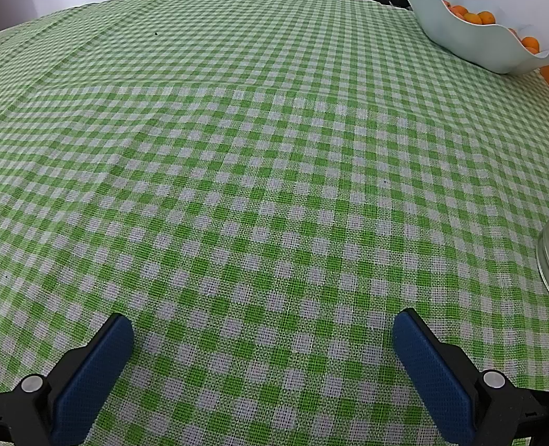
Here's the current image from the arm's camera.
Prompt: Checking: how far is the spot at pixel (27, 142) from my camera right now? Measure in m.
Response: 0.186 m.

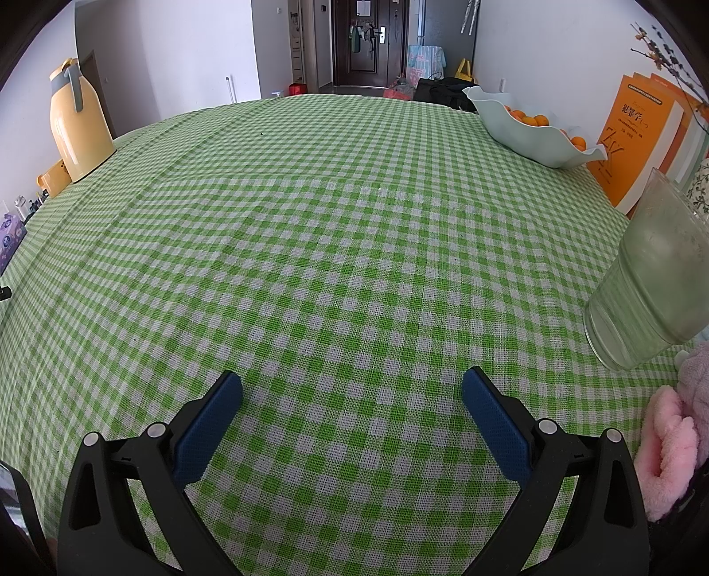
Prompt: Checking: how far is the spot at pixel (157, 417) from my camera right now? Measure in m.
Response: 0.102 m.

